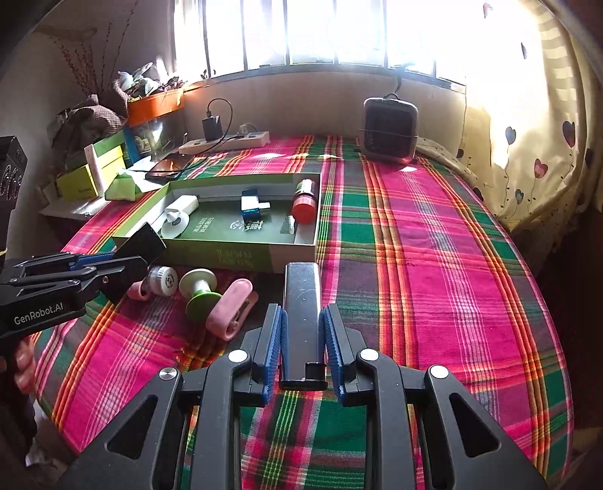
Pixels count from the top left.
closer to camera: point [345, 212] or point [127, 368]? Point [127, 368]
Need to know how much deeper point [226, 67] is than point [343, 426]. 439 millimetres
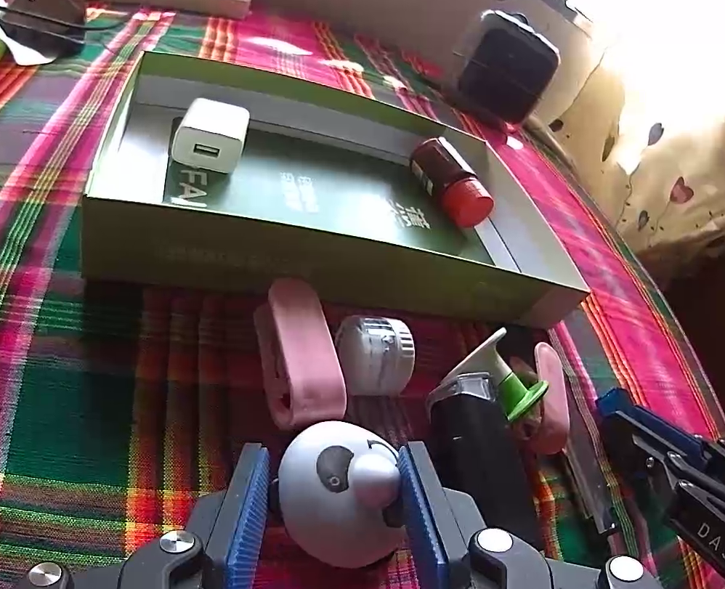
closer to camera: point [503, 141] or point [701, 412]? Point [701, 412]
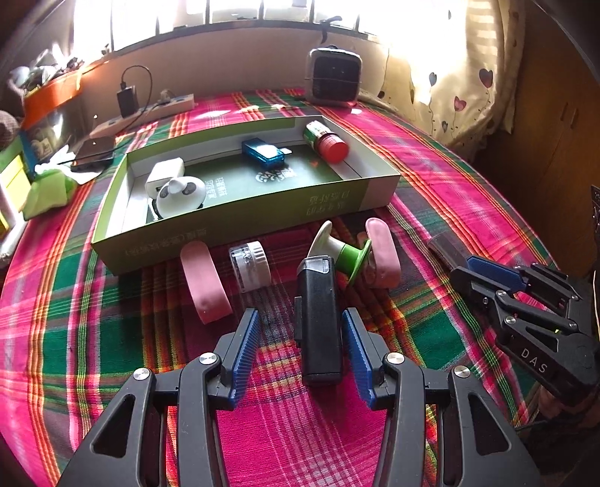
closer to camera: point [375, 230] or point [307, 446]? Point [307, 446]
